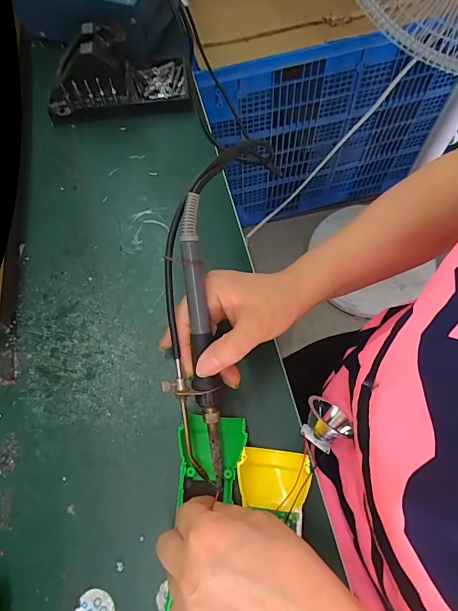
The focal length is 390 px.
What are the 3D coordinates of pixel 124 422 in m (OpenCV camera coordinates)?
(-0.086, 0.097, 0.321)

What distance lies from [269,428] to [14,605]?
8.62 inches

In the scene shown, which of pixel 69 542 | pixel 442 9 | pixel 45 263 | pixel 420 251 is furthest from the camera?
pixel 442 9

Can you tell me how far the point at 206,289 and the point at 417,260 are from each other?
0.19 m

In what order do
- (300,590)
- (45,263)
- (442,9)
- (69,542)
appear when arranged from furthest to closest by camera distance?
(442,9), (45,263), (69,542), (300,590)

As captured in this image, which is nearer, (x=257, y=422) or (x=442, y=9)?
(x=257, y=422)

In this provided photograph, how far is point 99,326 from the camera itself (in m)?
0.35

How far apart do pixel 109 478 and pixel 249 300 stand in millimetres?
178

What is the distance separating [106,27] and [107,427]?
15.82 inches

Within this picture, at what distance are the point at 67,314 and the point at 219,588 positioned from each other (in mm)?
255

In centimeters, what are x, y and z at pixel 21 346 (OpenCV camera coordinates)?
(-18.6, 3.7, 34.7)

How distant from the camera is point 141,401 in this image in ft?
1.07

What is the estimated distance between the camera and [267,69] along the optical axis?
754mm

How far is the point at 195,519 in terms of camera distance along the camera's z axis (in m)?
0.22

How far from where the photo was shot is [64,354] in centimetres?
34.4

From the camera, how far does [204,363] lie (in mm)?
260

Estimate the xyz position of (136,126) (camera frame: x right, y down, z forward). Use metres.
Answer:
(-0.105, -0.204, 0.442)

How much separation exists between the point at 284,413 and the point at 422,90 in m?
0.95

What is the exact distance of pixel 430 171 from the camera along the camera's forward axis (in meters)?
0.32

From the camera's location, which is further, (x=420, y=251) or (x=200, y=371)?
(x=420, y=251)

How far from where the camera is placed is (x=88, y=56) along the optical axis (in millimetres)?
394

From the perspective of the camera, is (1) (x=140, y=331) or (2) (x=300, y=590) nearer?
(2) (x=300, y=590)

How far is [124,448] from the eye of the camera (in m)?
0.31
